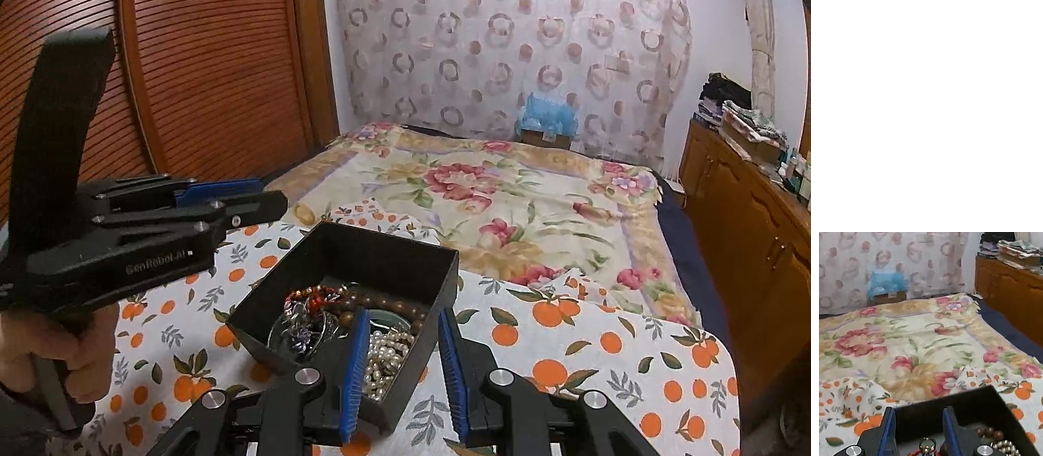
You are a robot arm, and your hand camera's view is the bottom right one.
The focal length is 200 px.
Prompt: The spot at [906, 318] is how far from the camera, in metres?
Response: 1.18 meters.

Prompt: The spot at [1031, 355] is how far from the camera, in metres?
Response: 0.87 meters.

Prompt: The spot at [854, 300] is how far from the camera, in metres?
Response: 1.88 meters.

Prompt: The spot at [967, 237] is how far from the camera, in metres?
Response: 1.92 meters.

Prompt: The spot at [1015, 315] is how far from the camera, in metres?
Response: 1.69 meters.

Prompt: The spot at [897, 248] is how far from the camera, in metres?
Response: 1.78 meters.

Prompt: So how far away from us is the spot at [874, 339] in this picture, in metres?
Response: 0.99 meters.

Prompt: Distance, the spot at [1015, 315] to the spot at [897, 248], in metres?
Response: 1.26 meters.

